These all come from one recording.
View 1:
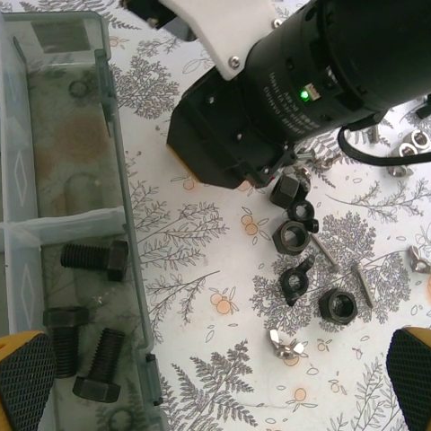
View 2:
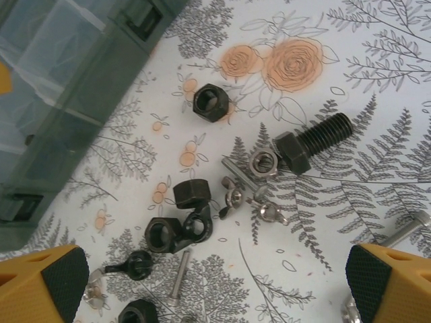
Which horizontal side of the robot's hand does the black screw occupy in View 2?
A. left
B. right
B
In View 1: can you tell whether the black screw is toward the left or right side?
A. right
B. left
B
